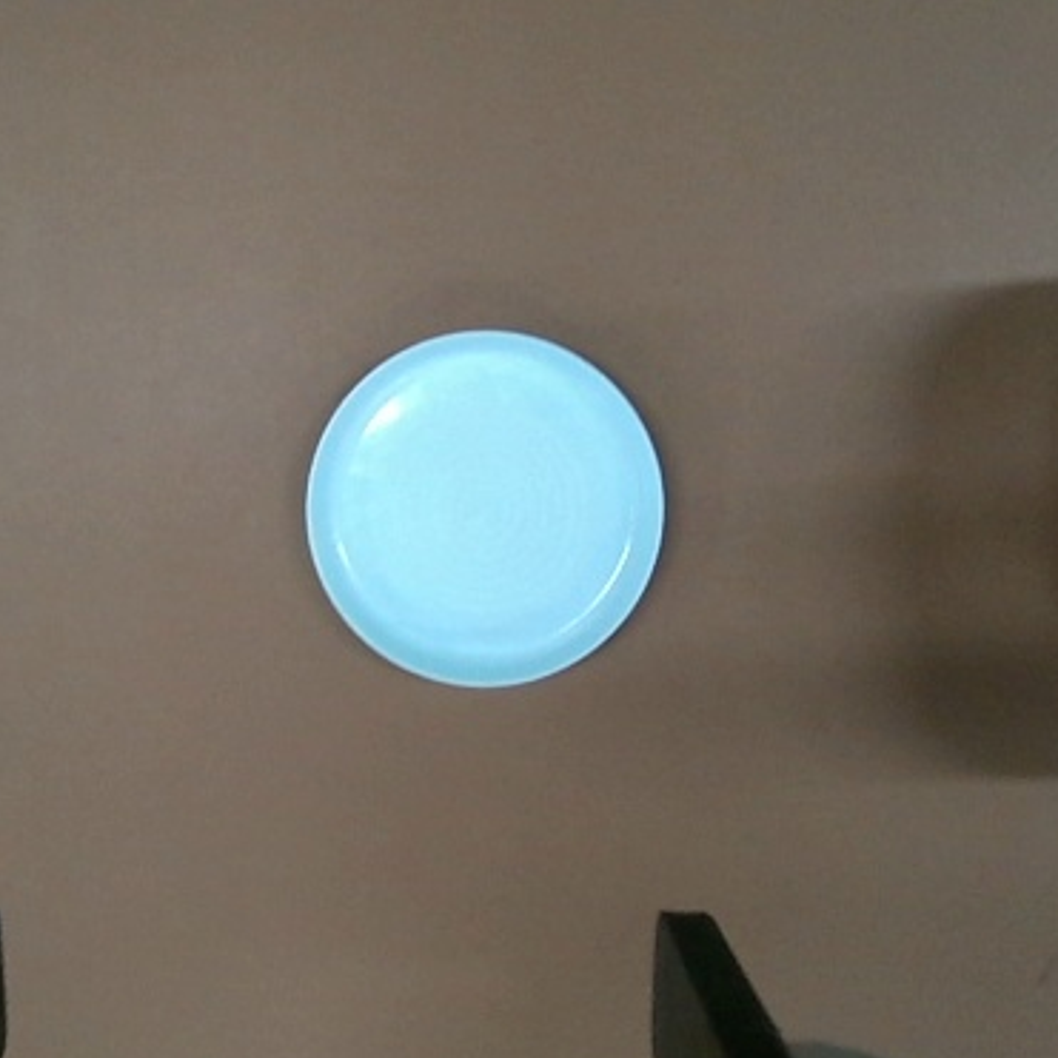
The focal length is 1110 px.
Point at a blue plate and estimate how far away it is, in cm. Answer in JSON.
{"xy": [486, 503], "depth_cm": 58.8}
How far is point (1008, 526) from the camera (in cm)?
57.0
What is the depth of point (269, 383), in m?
0.599
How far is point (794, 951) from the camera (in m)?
0.608
